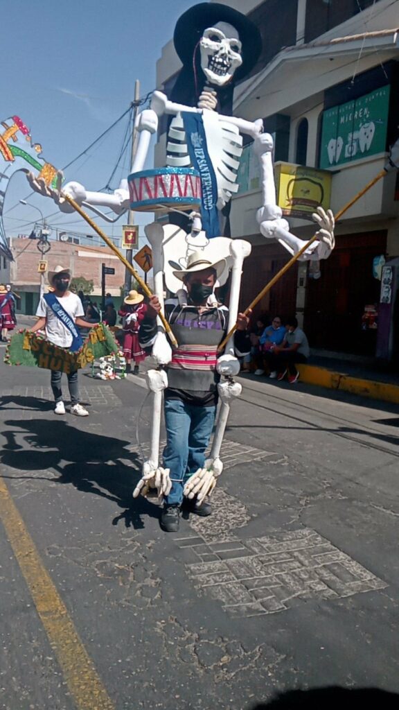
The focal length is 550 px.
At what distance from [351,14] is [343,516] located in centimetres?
1261

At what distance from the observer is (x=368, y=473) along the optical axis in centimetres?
536

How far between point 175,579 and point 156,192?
2.60m

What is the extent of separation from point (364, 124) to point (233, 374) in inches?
412

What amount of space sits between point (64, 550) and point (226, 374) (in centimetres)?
162

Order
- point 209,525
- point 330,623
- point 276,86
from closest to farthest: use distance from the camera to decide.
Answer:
point 330,623 < point 209,525 < point 276,86

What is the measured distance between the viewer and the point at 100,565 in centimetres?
332

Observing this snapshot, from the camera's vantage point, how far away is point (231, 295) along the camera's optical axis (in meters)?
4.20

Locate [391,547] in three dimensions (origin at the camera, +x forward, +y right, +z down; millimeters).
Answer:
(3713, 1284, 1288)

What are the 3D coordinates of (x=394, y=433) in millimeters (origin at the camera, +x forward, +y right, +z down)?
(7242, 2549, 1028)

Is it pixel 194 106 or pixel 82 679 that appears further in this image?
pixel 194 106

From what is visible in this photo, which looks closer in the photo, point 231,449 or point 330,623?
point 330,623

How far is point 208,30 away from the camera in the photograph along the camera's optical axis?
5492mm

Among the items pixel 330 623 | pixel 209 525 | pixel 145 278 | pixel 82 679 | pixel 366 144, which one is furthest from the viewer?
pixel 366 144

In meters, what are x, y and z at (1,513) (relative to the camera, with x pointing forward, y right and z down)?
(4.05, -1.45, 1.16)

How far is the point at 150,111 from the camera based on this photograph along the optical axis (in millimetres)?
5293

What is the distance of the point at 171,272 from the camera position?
4398 mm

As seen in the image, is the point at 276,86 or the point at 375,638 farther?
the point at 276,86

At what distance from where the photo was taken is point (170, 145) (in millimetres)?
5168

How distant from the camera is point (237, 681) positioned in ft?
7.85

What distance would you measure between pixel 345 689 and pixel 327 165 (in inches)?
504

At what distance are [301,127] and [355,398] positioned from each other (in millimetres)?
8459

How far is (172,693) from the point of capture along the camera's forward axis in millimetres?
2301
